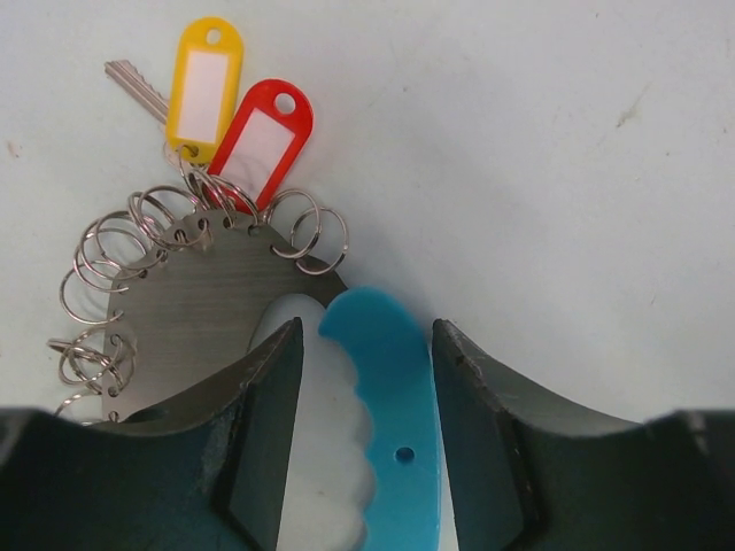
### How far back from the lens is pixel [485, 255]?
15.0 centimetres

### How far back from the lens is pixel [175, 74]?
15.3 centimetres

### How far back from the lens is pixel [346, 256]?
15.5 centimetres

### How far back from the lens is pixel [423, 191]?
15.1 centimetres

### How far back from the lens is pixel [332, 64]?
15.0 centimetres

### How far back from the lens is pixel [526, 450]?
6.3 centimetres

